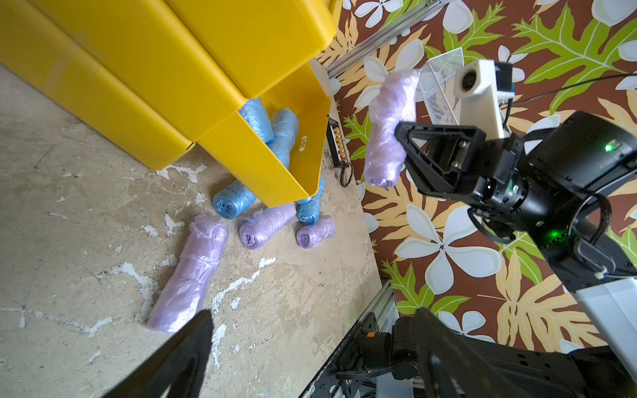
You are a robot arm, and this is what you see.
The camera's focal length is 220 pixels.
the lilac roll at 182,297 lateral offset from jaws ... left: 4.8 inches
fingertip approach offset of the lilac roll at 182,297 ... 3.1 inches
lateral move to align with the blue roll at 308,210 ... left: 0.5 inches
TCP to the blue roll at 308,210 along tool axis ... 11.6 inches
